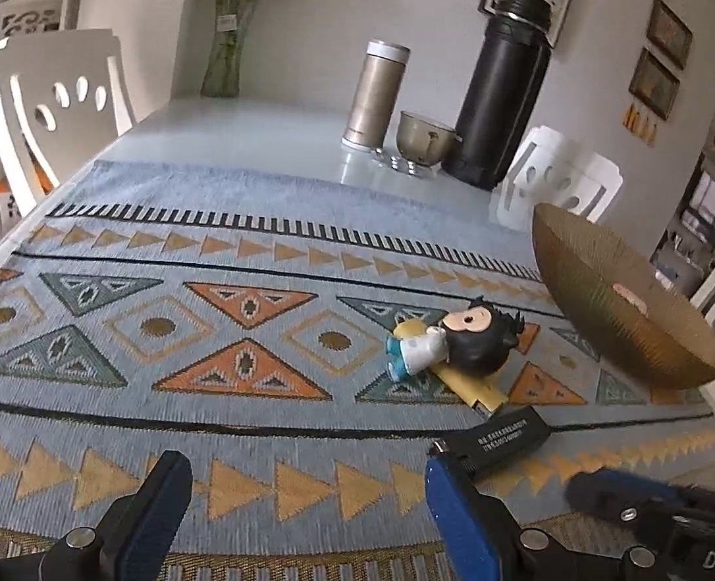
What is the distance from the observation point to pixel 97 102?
0.57 m

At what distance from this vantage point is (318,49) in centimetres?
87.5

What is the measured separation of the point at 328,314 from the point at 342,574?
0.15 m

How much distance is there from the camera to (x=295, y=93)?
930 mm

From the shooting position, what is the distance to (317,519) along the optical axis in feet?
0.45

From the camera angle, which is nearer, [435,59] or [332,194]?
[332,194]

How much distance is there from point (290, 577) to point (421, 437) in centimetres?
9.6

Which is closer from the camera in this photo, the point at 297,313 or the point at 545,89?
the point at 297,313

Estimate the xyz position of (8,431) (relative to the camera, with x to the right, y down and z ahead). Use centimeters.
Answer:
(-14.6, 5.4, 11.5)

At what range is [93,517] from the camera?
0.345 ft

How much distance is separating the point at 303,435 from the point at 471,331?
0.321ft

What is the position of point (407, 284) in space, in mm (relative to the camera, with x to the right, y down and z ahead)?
(38, -5, 308)

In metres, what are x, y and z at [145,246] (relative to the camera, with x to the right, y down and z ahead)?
(-0.145, -0.035, 0.253)

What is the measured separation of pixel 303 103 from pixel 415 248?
751mm

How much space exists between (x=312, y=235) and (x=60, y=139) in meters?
0.48

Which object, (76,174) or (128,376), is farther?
(76,174)

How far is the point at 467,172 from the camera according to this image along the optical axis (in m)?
0.68

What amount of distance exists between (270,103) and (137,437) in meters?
0.89

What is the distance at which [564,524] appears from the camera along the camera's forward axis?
165 mm

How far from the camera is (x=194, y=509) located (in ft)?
0.41

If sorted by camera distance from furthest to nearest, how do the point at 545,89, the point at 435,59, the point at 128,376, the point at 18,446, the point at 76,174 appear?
the point at 545,89 > the point at 435,59 > the point at 76,174 > the point at 128,376 > the point at 18,446

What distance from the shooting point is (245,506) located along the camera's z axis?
5.22 inches

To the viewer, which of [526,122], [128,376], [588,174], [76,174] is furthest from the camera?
[588,174]
